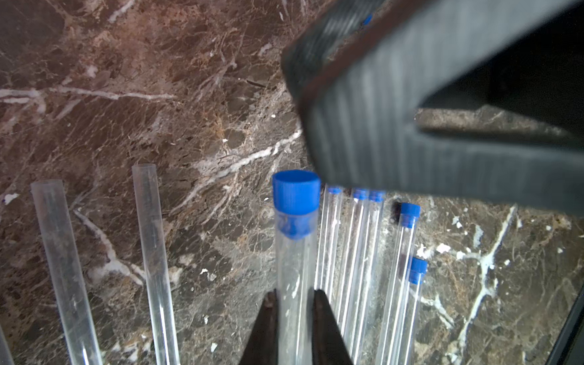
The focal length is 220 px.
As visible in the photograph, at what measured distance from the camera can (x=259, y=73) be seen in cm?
19.6

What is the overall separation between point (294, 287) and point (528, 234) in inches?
11.45

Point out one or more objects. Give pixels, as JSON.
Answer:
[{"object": "clear test tube", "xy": [294, 291]}]

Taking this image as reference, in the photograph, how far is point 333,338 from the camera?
6.3 centimetres

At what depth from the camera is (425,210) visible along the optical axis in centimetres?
21.9

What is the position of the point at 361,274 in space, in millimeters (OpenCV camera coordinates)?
(61, 76, 203)

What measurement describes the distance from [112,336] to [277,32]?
0.263 m

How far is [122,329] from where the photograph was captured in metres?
0.164

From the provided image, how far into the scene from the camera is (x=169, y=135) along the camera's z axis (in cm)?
17.8

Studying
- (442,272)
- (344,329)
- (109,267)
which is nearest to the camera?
(109,267)

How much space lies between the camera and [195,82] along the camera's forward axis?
18.5cm

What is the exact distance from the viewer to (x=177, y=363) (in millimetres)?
170

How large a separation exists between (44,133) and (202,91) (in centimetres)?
11.6

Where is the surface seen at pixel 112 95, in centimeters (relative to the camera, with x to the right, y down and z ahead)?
(-14.1, -6.4, 17.2)

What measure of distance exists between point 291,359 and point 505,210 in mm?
284

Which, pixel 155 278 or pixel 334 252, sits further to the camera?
pixel 334 252

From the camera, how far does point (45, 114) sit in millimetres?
162

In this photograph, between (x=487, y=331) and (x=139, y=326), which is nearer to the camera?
(x=139, y=326)
